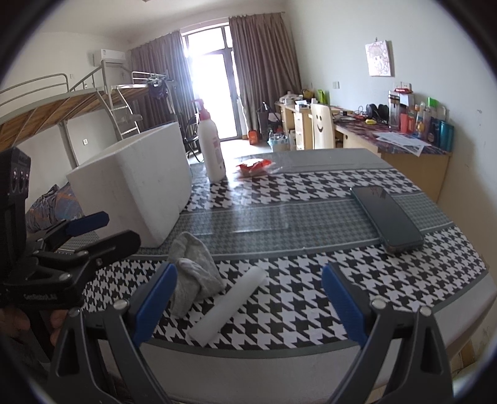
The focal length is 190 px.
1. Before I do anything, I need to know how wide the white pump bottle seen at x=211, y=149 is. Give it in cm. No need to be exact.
5 cm.
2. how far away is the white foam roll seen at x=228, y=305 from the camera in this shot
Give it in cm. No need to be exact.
18 cm.
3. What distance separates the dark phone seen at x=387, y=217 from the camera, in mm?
235 mm.
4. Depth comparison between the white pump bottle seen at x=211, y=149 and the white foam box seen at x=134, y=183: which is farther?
The white pump bottle.
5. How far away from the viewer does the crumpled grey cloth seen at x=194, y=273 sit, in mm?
194 mm.
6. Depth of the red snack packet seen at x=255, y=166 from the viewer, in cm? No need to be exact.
43 cm.
